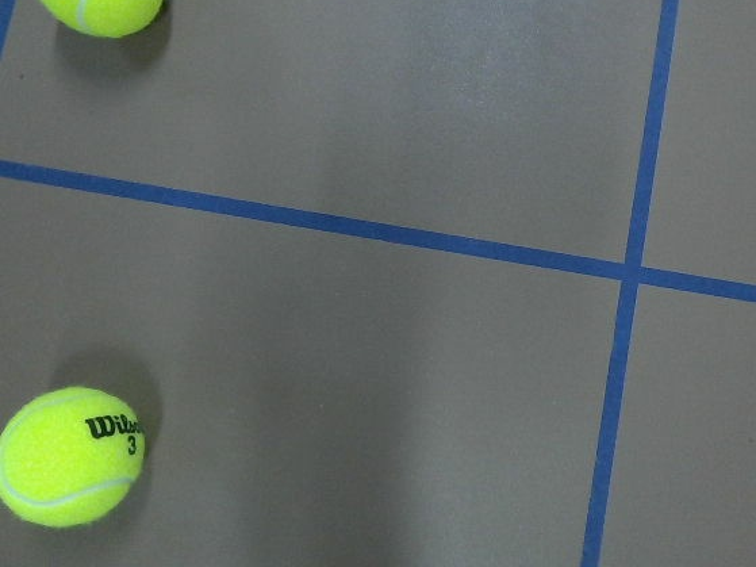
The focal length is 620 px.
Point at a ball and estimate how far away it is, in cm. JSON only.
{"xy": [73, 445], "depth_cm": 30.4}
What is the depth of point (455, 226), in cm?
37.5
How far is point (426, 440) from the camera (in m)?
0.364
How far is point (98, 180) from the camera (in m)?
0.375
